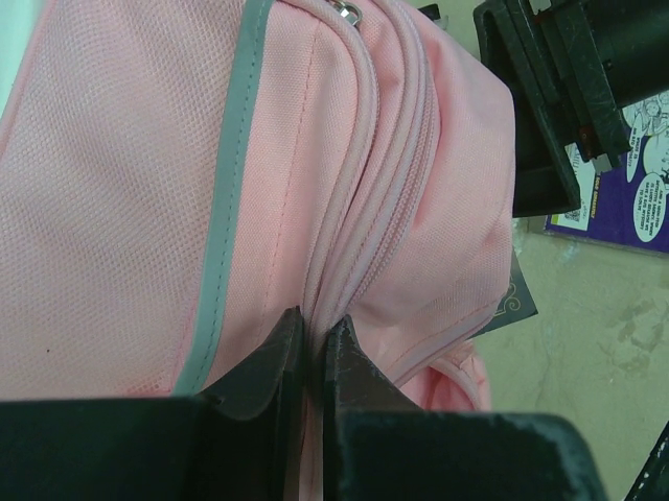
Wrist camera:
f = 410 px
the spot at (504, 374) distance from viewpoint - 29.6cm
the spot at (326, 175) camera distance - 13.2cm
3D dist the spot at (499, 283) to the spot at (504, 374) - 17.5cm
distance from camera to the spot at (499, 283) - 15.2cm
